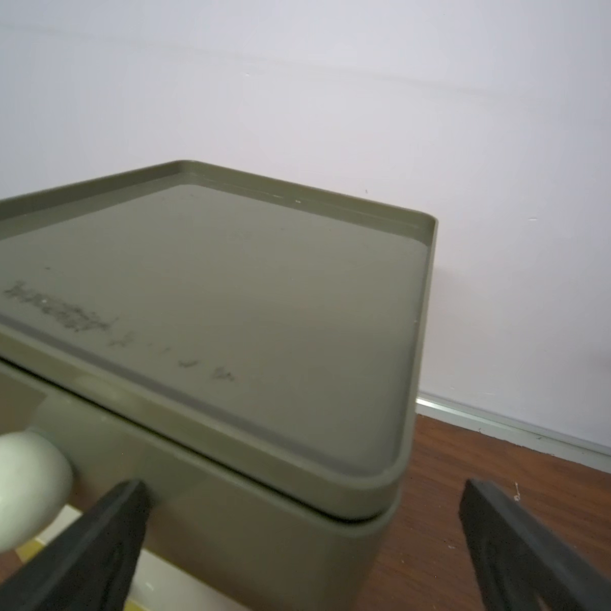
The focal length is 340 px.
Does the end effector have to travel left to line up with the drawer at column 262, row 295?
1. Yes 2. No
1. Yes
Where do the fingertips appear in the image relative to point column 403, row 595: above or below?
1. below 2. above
2. above
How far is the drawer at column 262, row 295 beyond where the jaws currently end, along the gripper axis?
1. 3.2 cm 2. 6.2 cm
2. 6.2 cm
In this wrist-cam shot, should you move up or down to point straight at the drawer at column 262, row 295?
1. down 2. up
2. up
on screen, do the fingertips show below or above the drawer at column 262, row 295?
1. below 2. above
1. below
